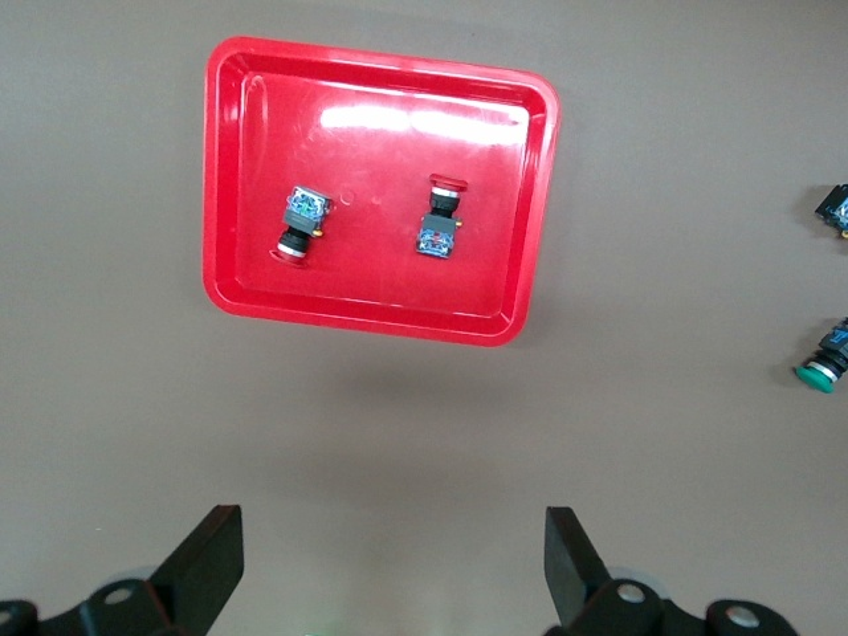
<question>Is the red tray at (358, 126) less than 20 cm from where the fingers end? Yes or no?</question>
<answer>no</answer>
